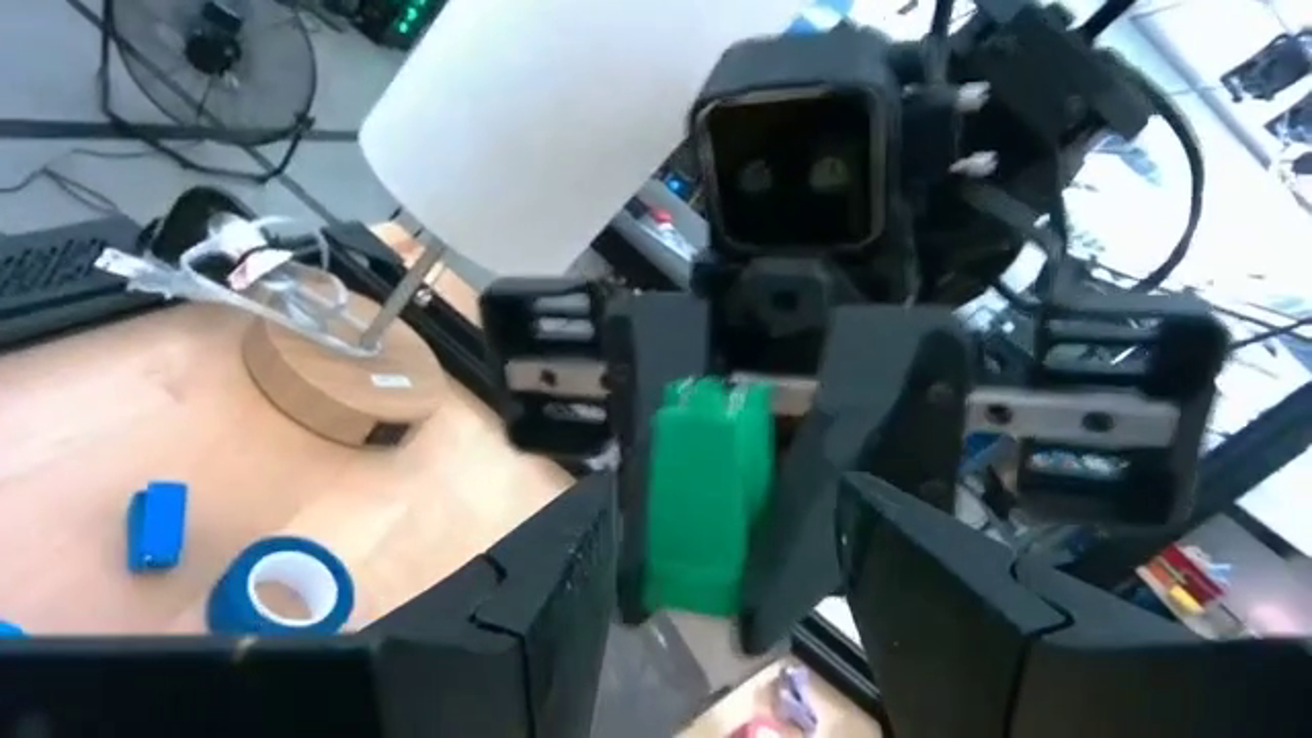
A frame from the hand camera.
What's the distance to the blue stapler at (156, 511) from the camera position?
That's 312 mm.
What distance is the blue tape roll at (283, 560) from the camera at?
About 336 mm.
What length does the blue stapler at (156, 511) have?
Looks like 41 mm.
